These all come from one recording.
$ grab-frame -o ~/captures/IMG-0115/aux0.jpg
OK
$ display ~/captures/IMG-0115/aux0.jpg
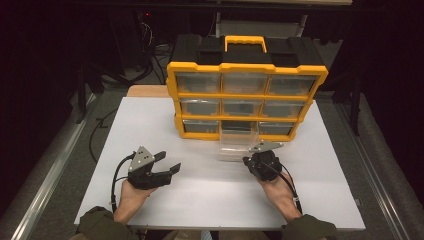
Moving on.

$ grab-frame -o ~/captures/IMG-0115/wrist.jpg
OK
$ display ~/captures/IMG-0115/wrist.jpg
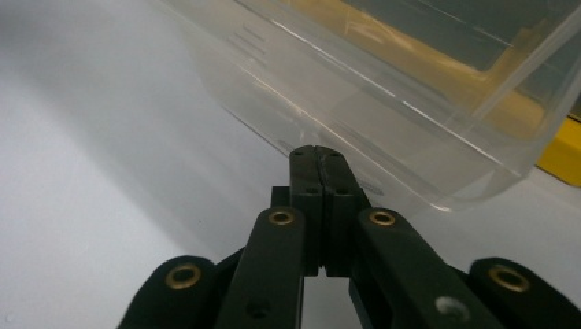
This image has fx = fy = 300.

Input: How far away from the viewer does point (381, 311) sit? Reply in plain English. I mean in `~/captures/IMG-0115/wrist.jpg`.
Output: I'd say 6.2 cm.
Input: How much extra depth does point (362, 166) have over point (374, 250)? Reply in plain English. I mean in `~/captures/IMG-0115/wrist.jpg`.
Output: My estimate is 9.2 cm.
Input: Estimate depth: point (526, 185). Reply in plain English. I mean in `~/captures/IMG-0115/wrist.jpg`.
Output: Roughly 15.8 cm.
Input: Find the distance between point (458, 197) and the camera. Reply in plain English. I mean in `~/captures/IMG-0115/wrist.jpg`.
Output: That's 15.0 cm.
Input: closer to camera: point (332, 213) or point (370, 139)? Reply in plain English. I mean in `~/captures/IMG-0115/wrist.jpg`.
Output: Point (332, 213) is nearer the lens.
